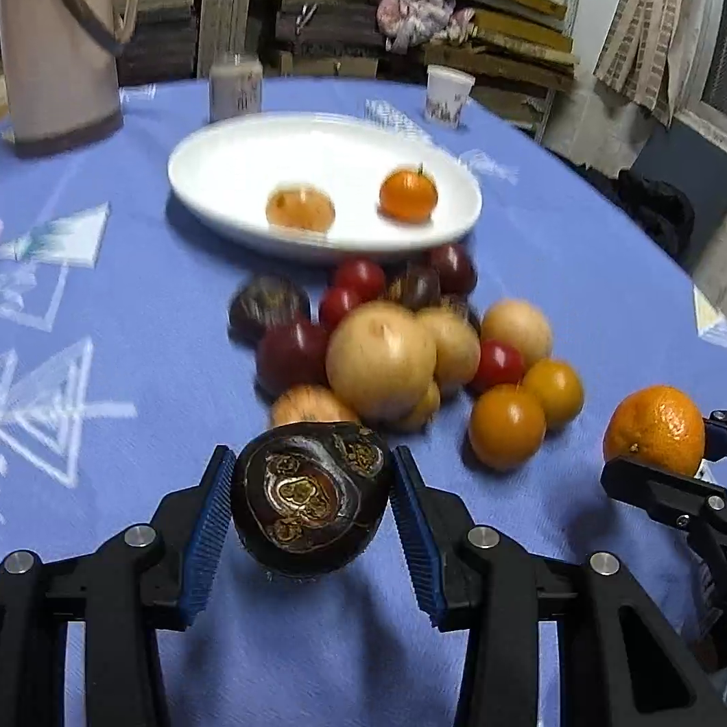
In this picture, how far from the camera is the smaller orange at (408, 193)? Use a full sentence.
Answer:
The distance from the camera to the smaller orange at (408, 193) is 29.6 cm.
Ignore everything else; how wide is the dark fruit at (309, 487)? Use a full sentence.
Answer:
The span of the dark fruit at (309, 487) from edge to edge is 4.1 cm.
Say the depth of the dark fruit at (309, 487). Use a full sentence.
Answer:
Looking through the camera, the dark fruit at (309, 487) is about 10.4 cm away.
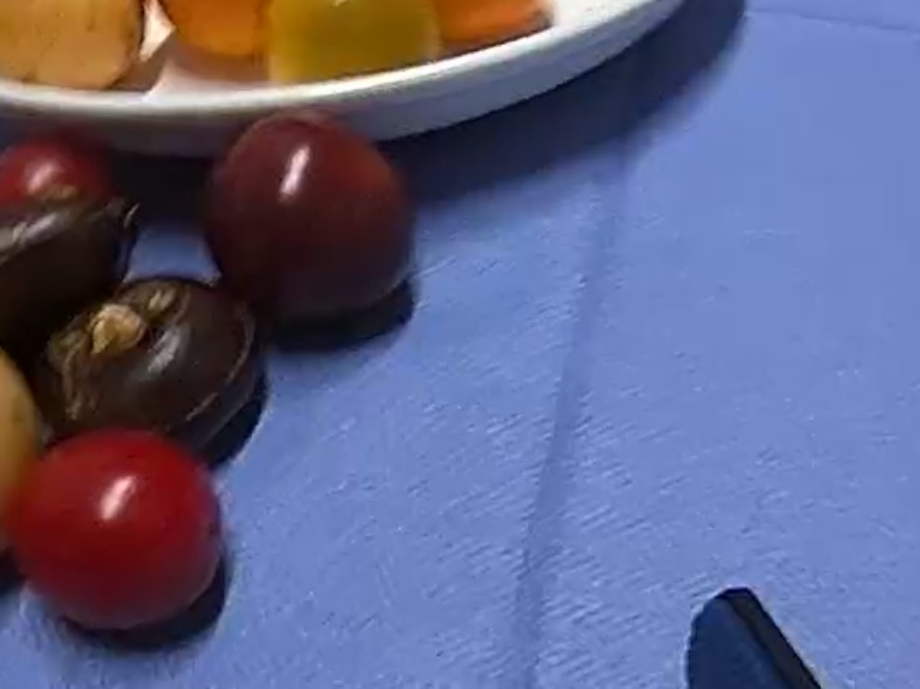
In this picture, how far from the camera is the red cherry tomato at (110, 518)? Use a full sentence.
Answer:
The distance from the camera to the red cherry tomato at (110, 518) is 15.0 cm.
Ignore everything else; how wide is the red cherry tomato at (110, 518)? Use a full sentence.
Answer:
The span of the red cherry tomato at (110, 518) from edge to edge is 3.2 cm.
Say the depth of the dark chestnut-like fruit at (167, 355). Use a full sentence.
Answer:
Looking through the camera, the dark chestnut-like fruit at (167, 355) is about 17.7 cm away.
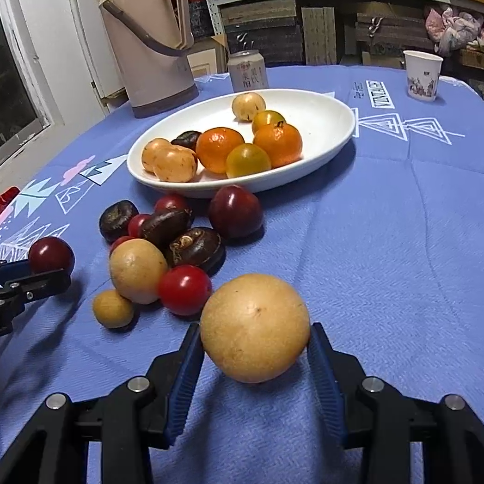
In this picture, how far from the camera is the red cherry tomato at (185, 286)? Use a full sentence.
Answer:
The distance from the camera to the red cherry tomato at (185, 286) is 16.1 cm.
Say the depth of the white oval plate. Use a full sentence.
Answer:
Looking through the camera, the white oval plate is about 30.6 cm away.
